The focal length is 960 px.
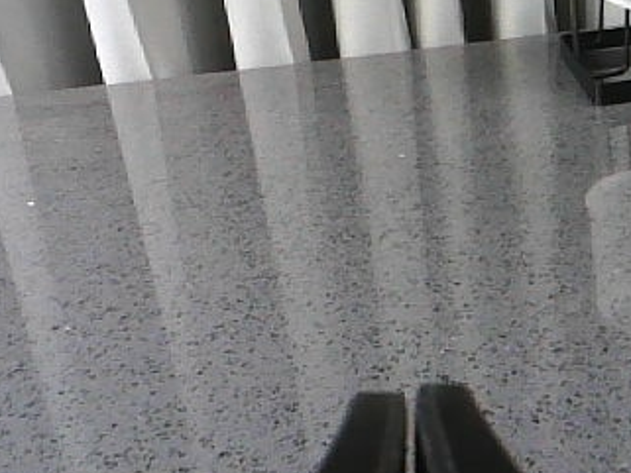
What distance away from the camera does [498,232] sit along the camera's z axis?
1.417 ft

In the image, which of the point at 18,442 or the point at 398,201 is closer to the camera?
the point at 18,442

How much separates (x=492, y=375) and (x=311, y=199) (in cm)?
19.8

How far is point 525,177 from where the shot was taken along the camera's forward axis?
0.487 meters

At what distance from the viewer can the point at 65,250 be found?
1.628 ft

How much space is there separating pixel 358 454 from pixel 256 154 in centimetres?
49.7

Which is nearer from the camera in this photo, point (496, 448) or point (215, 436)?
point (496, 448)

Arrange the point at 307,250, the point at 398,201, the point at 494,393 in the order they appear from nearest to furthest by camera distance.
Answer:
the point at 494,393 → the point at 307,250 → the point at 398,201

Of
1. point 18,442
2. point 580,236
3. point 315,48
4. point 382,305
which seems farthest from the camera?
point 315,48

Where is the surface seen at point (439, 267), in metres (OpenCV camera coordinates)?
(0.053, 0.014, 0.411)

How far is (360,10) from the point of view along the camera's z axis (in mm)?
760

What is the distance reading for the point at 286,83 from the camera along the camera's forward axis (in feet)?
2.379

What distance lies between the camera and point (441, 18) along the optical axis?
0.759m

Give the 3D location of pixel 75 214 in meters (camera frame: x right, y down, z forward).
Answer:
(-0.127, -0.012, 0.536)

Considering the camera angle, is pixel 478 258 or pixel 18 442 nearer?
pixel 18 442

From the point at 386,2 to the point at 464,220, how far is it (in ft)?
1.157

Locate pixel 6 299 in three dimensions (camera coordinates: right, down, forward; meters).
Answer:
(-0.137, 0.028, 0.455)

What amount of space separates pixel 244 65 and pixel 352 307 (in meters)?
0.435

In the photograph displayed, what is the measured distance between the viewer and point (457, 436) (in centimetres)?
9.7

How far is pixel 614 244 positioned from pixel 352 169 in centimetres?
17.7

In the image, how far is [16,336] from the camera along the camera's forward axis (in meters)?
0.419

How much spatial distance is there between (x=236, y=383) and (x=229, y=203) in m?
0.180

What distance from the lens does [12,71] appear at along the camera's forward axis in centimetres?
79.7
